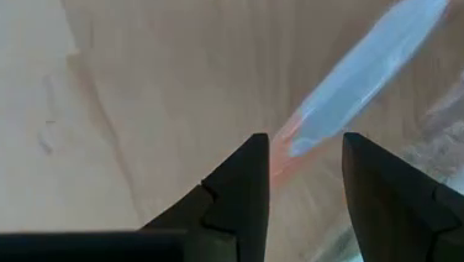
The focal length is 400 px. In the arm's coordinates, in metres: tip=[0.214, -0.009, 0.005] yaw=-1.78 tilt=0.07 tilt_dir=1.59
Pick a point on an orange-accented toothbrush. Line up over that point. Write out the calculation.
Orange-accented toothbrush: pixel (369, 73)
Spot straight below the gripper: (302, 119)
Gap right in the picture ≈ 0.019 m
Gap up in the picture ≈ 0.016 m
Picture right, in the arm's axes = (cos(yaw), sin(yaw)) = (cos(-1.78), sin(-1.78)) = (-0.208, -0.978)
Picture up, in the arm's axes = (-sin(yaw), cos(yaw)) = (0.978, -0.208)
Move = gap right × picture right + gap up × picture up = 0.019 × (-0.208, -0.978) + 0.016 × (0.978, -0.208) = (0.012, -0.022) m
Target = tip + move = (0.214, -0.009) + (0.012, -0.022) = (0.226, -0.031) m
Length of the move = √(0.012² + (-0.022)²) = 0.025 m
Lined up before moving (within 0.02 m)? 0.025 ≥ 0.02, so no
